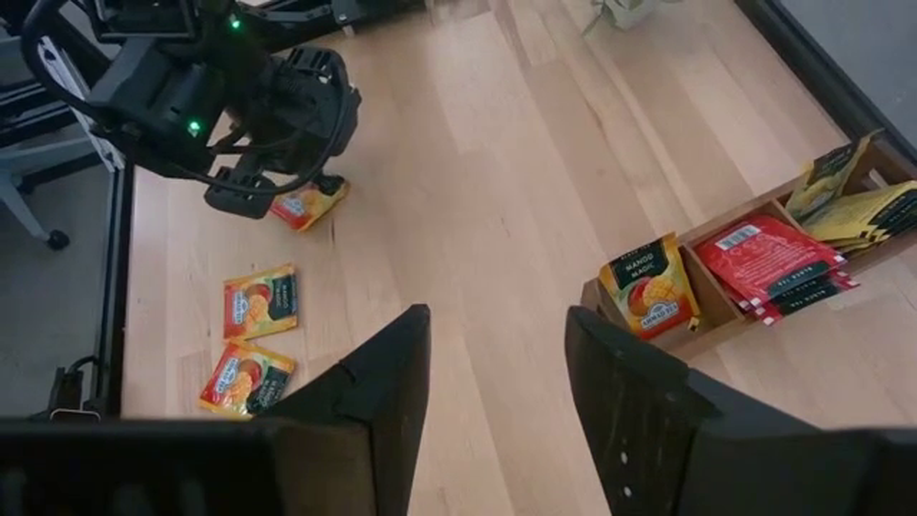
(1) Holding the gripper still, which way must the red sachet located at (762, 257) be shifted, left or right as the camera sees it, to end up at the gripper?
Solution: Left
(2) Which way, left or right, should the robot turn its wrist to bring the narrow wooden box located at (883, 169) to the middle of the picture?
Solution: Right
